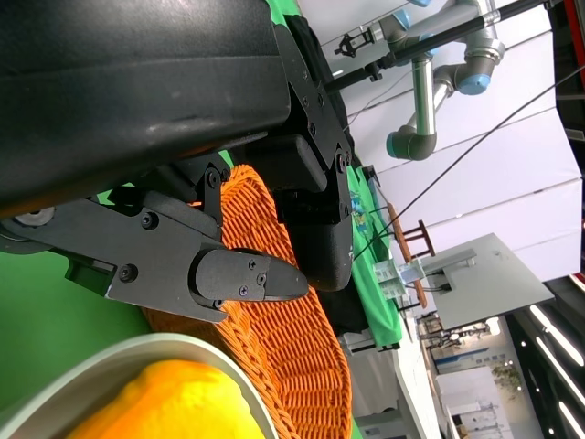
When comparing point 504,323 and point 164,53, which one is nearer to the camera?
point 164,53

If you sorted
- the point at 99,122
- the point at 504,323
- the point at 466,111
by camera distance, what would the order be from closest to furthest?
the point at 99,122 < the point at 466,111 < the point at 504,323

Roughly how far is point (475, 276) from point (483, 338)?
3729 millimetres

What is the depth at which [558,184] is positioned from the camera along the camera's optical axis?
5.793 feet

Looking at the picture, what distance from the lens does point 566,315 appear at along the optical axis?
4343 millimetres

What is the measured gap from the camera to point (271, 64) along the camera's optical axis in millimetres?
87

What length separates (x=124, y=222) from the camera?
0.287 feet

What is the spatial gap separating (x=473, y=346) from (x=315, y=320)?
4815 millimetres

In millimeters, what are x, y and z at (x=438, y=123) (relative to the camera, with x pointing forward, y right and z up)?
(1761, 688, 478)

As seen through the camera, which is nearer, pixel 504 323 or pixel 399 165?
pixel 399 165

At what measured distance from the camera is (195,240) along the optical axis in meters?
0.107

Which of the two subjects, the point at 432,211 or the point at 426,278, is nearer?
the point at 426,278

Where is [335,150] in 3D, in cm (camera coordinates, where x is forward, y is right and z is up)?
(14.3, 1.4, 2.8)

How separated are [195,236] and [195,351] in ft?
0.366

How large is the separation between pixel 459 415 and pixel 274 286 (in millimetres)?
5523

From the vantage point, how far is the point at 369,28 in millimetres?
1239

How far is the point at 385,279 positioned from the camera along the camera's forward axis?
3.054 feet

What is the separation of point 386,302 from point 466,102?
4.052ft

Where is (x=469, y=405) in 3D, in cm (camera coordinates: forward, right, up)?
(448.5, 216.0, -234.6)

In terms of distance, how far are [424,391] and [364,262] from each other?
2.305 feet

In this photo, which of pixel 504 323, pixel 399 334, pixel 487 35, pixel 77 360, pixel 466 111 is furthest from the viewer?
pixel 504 323

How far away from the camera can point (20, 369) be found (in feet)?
0.635

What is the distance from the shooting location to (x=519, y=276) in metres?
1.215
